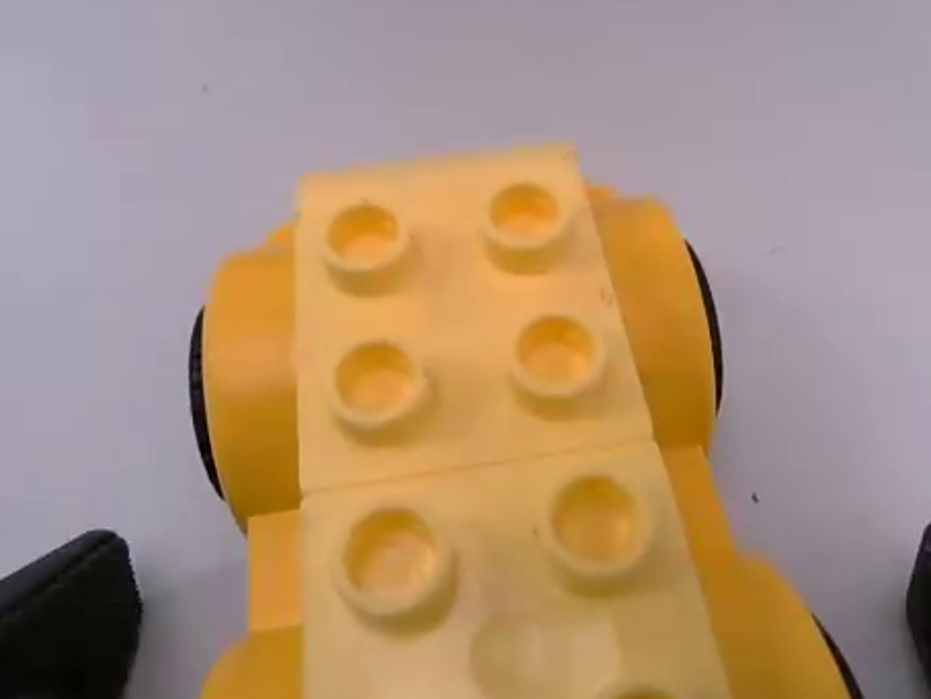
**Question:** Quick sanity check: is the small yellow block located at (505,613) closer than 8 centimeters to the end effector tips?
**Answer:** yes

